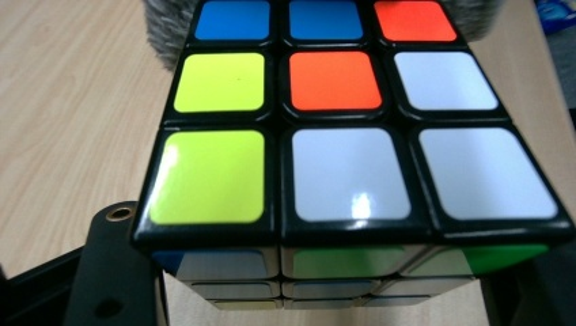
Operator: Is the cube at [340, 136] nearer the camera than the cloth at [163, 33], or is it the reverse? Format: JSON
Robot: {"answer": "cube"}
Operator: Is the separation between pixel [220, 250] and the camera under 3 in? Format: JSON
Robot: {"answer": true}
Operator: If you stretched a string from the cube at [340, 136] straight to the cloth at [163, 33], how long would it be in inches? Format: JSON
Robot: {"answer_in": 2.3}
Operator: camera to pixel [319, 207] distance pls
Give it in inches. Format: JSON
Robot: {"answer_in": 1.9}
